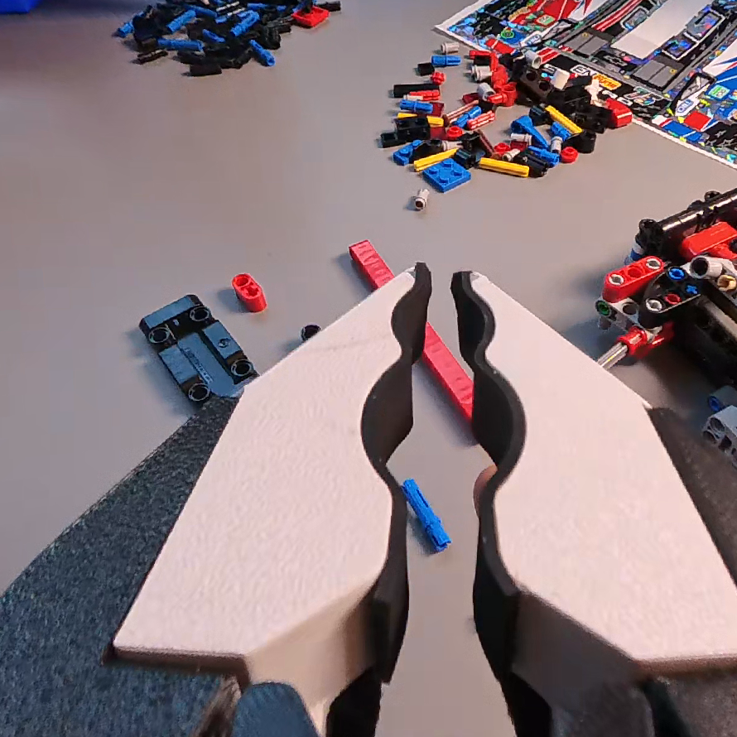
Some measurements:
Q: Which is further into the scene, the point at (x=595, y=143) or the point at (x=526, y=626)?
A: point at (x=595, y=143)
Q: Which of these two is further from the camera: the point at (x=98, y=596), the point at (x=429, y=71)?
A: point at (x=429, y=71)
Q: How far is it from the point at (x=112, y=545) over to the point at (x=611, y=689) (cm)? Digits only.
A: 5
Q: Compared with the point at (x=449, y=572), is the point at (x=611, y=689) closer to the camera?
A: yep
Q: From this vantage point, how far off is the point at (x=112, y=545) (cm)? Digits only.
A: 8
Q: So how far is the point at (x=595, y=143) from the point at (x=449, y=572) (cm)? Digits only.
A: 22
